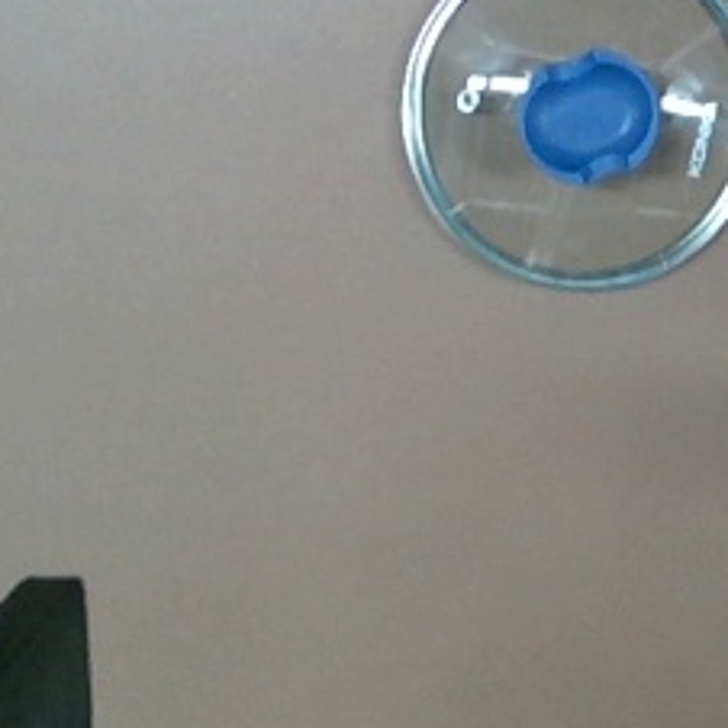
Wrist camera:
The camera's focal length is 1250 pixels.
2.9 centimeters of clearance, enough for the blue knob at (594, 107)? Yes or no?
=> No
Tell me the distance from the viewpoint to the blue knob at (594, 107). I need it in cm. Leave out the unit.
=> 55.7
